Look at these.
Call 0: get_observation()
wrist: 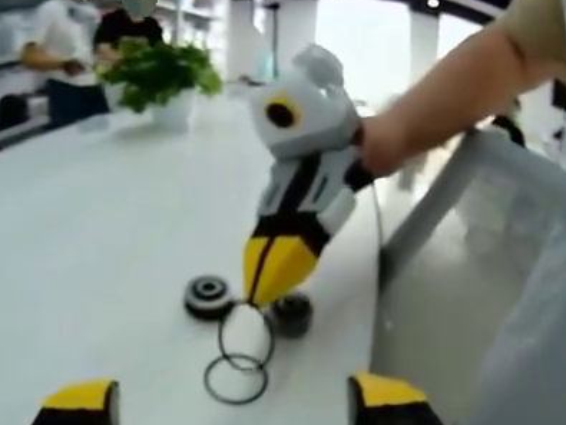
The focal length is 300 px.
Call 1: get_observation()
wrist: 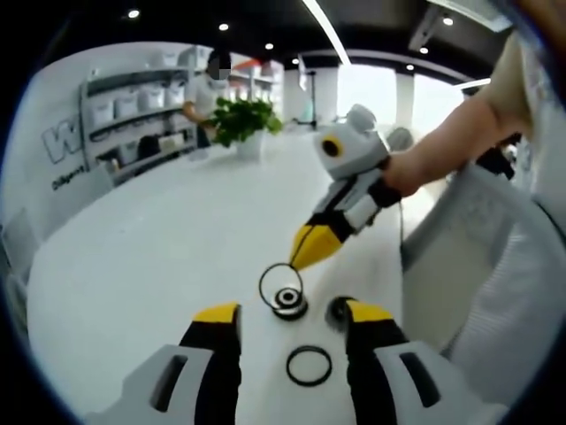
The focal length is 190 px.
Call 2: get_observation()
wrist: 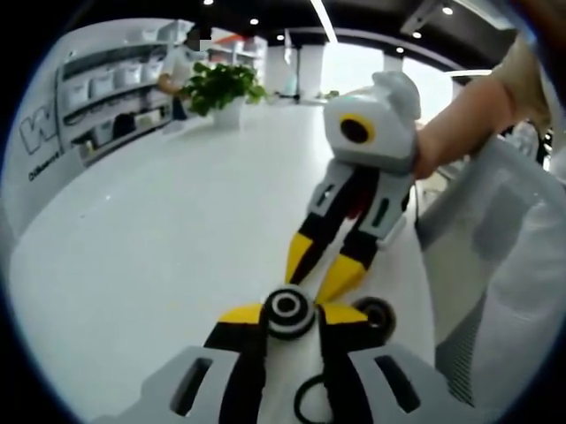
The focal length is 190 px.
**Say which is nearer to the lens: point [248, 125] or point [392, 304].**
point [392, 304]

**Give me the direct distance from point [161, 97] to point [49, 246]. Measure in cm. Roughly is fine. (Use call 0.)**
approximately 61 cm

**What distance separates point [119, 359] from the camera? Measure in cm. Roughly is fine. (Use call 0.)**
approximately 19 cm

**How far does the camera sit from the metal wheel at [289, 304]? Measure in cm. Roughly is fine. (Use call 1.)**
approximately 19 cm

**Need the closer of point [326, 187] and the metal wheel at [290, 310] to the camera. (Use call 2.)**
the metal wheel at [290, 310]

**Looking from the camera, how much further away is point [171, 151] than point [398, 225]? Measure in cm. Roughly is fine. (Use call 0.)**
approximately 30 cm

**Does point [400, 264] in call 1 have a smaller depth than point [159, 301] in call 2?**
no

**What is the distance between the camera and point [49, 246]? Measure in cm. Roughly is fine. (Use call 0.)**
approximately 30 cm

